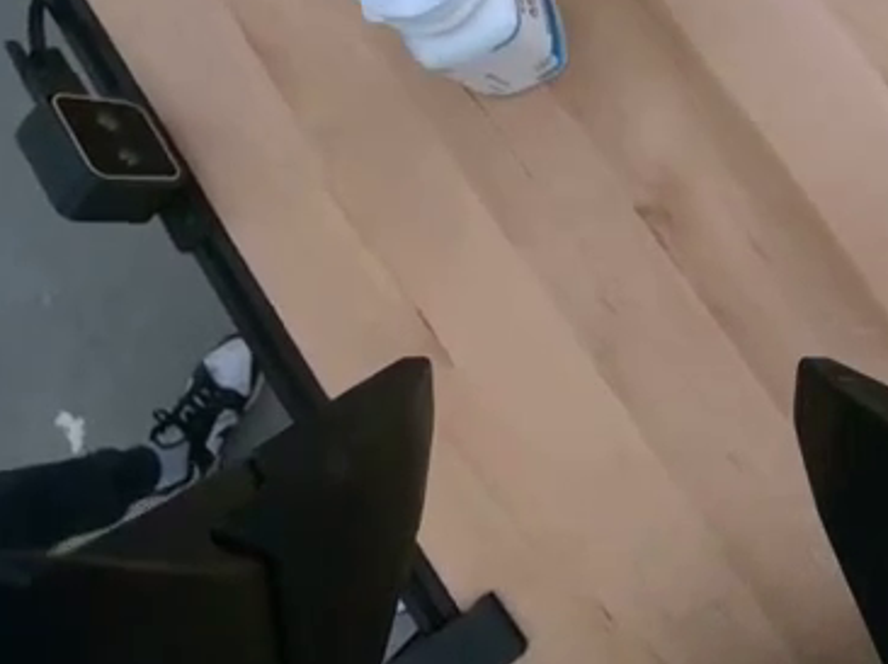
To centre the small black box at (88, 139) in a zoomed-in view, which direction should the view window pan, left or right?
Left
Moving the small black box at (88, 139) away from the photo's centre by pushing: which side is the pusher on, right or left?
Right
